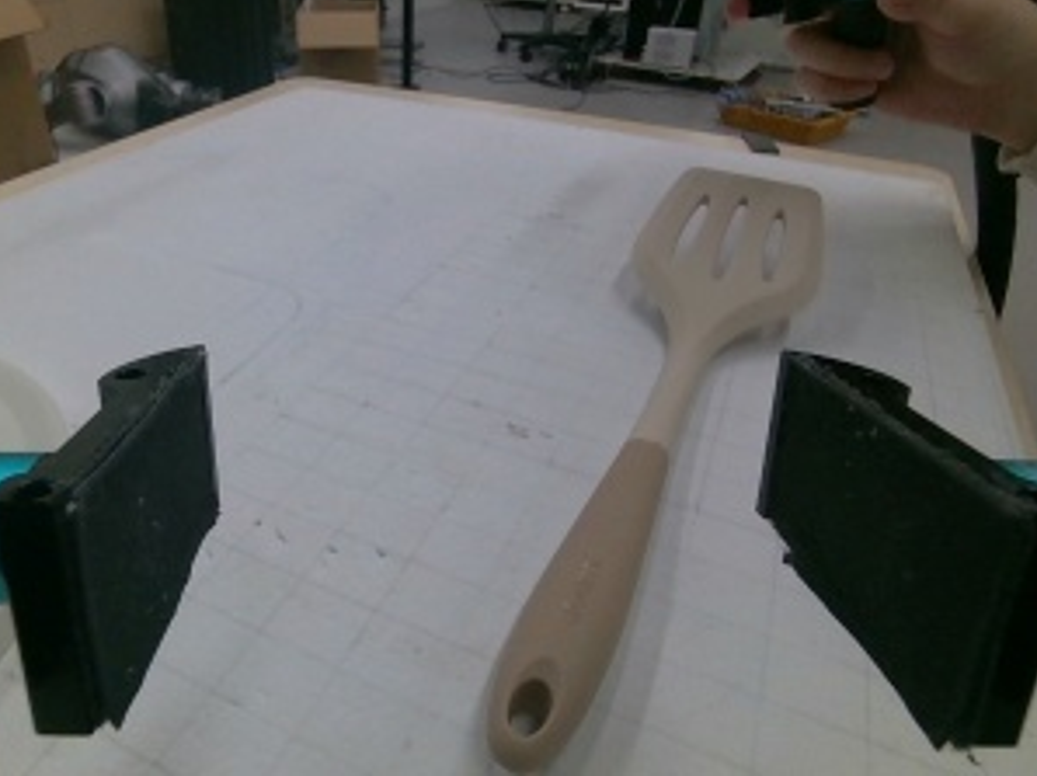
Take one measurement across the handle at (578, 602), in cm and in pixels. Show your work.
Actual size ≈ 2.3 cm
Edges: (536, 582), (623, 625)
Size in the image = √((623 - 536)² + (625 - 582)²) = 97 px
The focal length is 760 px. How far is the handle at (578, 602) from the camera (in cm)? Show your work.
Distance from the camera = focal length · actual size / size in the image = 760 · 2.3 / 97 = 18.0 cm
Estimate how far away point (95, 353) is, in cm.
30.1
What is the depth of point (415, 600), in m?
0.202
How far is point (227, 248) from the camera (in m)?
0.387
